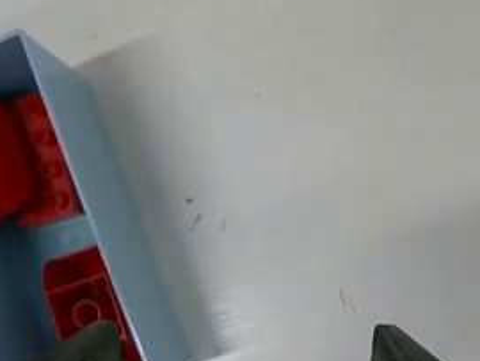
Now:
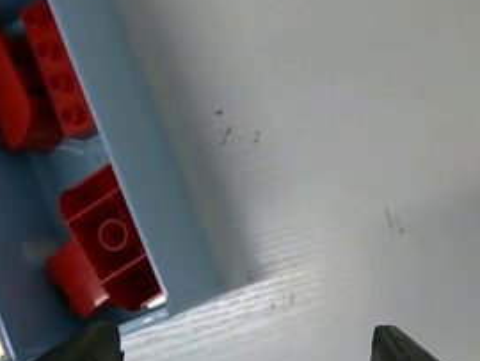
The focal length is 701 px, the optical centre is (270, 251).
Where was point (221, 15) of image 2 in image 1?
[192, 114]
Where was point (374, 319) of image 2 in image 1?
out of view
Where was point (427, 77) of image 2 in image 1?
[375, 174]
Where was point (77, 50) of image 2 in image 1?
[69, 148]
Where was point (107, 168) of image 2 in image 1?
[89, 246]
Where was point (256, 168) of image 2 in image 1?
[223, 251]
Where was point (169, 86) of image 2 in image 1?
[144, 175]
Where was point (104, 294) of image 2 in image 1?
out of view
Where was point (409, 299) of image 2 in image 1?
out of view
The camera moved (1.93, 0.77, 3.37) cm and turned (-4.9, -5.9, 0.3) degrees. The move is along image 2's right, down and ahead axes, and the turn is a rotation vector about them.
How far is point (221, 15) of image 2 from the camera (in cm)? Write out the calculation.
In image 1: (192, 114)
Lens distortion: small
Corrected for the turn = (192, 114) rotated by (4.9, 5.9, -0.3) degrees = (263, 52)
Disparity in x = 263 − 221 = 42 px
Pixels from centre = 263 − 270 = -7 px
Depth = (focal length × move right − pixels from centre × move ahead) / disparity = (701 × 1.93 − (-7) × 3.37) / 42 = (1352.93 − (-23.59)) / 42 = 1376.52 / 42 = 32.8 cm
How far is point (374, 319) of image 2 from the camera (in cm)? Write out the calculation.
In image 1: out of view, so can't triangulate
Depth ≈ 31.7 cm
